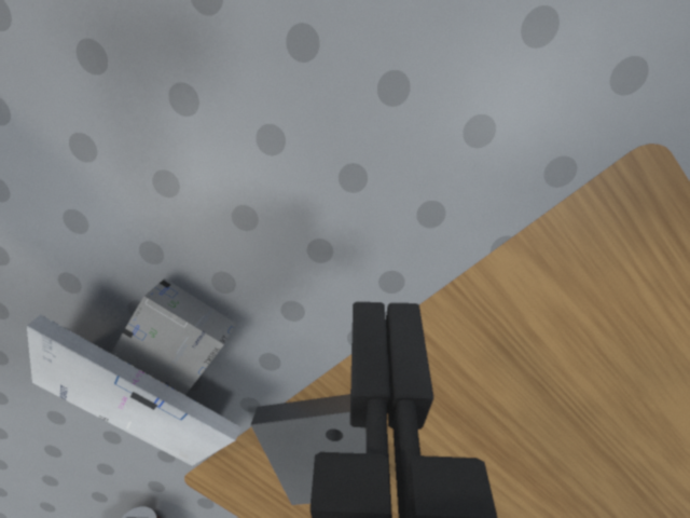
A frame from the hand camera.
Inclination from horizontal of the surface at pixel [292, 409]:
90 degrees
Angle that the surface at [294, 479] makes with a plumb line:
90 degrees
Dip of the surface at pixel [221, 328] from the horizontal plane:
90 degrees
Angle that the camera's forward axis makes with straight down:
25 degrees
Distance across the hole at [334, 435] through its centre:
1.3 cm
